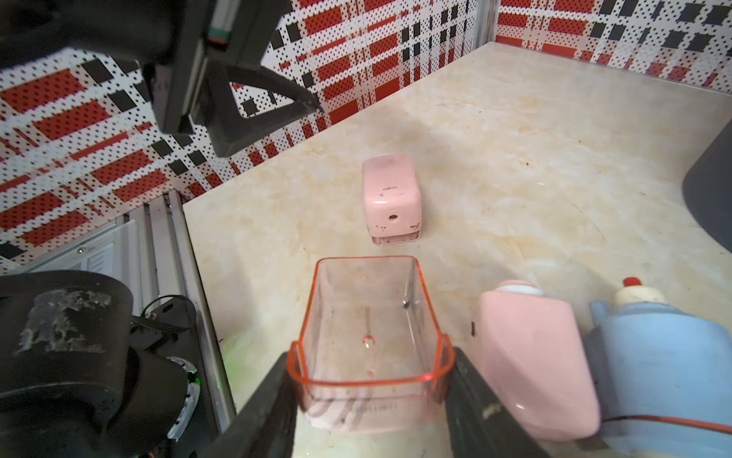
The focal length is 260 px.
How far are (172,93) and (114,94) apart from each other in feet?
1.13

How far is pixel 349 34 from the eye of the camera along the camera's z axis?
1.496 feet

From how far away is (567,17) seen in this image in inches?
19.89

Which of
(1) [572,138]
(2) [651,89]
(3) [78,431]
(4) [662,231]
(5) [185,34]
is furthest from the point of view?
(2) [651,89]

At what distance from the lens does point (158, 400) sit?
18.1 cm

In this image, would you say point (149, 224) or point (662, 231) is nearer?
point (662, 231)

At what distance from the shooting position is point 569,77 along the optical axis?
455mm

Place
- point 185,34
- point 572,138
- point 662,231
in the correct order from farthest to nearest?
point 572,138 → point 662,231 → point 185,34

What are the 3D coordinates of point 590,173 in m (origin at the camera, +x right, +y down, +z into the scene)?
(0.274, -0.060, 0.316)

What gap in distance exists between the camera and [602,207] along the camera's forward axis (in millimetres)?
285

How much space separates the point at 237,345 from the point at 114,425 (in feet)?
0.33

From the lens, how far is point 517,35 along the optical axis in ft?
1.93

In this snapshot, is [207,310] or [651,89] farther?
[651,89]

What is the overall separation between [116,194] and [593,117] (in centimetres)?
71.8

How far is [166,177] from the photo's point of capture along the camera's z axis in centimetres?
40.5

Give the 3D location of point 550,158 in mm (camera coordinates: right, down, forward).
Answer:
(242, -82, 341)

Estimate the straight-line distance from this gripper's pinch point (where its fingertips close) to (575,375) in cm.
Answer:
11.4

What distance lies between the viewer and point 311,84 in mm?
464

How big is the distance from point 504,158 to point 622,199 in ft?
0.43

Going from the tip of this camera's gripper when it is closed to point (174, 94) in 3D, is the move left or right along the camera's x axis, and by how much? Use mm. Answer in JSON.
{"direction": "left", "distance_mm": 82}

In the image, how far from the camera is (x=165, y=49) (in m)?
0.09

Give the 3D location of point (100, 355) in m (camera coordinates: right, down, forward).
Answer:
(-0.144, 0.065, 0.137)

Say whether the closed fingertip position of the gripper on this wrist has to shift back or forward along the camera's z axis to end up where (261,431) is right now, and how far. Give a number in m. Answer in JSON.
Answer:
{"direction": "back", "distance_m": 0.031}

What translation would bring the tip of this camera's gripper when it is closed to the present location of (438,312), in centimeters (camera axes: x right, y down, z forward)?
(6.6, 2.6, 14.7)

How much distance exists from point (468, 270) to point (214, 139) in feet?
0.79

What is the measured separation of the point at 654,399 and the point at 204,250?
0.41 metres

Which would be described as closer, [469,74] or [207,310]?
[207,310]
